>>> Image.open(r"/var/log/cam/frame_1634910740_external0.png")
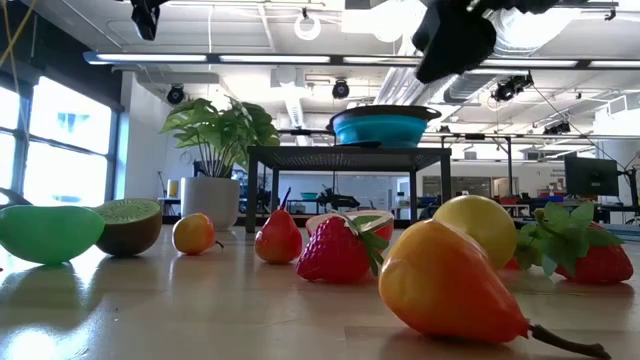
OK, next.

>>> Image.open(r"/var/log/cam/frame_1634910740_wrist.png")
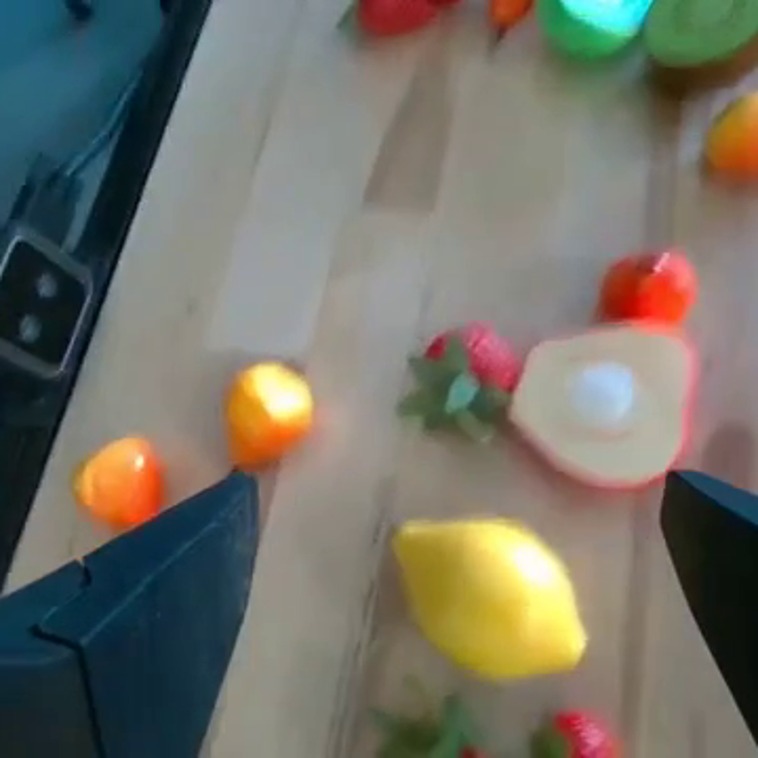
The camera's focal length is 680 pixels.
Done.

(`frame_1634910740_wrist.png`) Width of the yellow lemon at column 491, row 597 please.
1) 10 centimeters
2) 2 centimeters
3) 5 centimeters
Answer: 3) 5 centimeters
